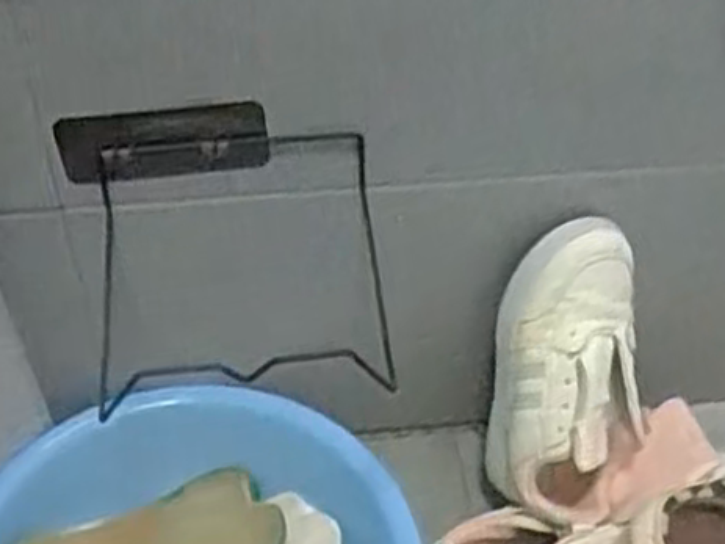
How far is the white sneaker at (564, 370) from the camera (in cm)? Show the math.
Edges: (566, 221), (566, 525)
Physical size across the view: about 22.9 cm
Apparent size = 525 - 221 = 304 px
Focal length: about 1090 px
Distance = focal length * physical size / apparent size = 1090 * 22.9 / 304 = 82.1 cm
